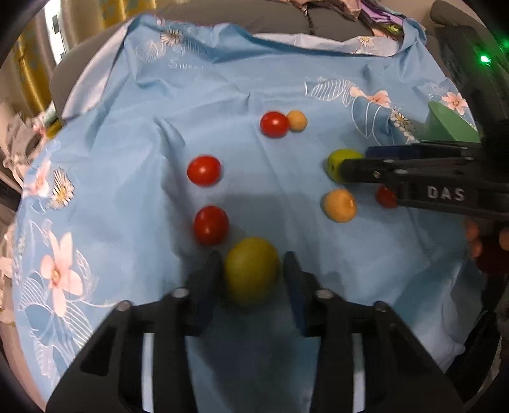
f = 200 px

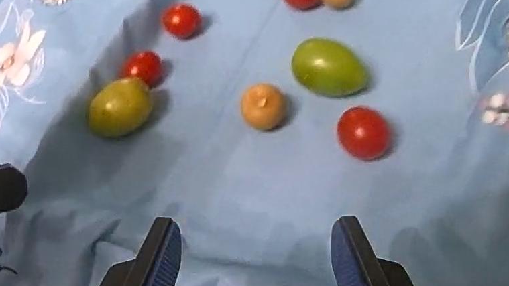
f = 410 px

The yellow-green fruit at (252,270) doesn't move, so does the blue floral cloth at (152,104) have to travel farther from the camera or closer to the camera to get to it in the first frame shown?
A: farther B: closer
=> B
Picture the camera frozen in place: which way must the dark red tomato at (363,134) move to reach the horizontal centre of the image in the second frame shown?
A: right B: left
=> B
